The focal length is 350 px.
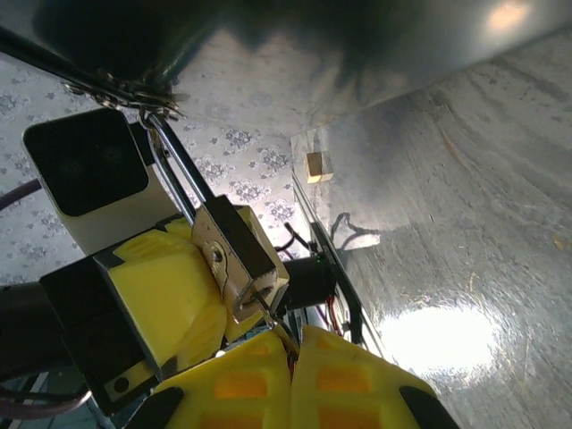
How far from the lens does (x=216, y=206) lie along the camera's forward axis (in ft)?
0.32

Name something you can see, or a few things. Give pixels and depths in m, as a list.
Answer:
- table (438,345): 0.186 m

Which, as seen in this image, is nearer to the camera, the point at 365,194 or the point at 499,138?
the point at 499,138

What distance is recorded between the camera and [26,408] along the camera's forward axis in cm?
17.6

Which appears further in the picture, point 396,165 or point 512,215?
point 396,165

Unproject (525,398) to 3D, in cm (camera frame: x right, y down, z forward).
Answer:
(8.5, 6.6, 12.3)

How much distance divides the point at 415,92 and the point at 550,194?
86 millimetres

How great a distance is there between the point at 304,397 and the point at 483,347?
0.12 m

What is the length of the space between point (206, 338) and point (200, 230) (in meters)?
0.04

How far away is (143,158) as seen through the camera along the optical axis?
170mm

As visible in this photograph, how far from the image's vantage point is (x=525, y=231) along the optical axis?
111 mm

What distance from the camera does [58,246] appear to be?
0.71 metres

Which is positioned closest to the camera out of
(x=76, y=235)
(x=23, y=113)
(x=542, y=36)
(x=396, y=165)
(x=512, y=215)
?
(x=542, y=36)

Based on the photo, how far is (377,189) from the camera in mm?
240

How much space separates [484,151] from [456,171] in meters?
0.02

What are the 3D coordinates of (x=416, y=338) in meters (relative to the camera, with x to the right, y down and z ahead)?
(0.079, 0.077, 0.214)

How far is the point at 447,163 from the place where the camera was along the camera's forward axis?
14.9cm

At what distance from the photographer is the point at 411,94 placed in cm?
17.0
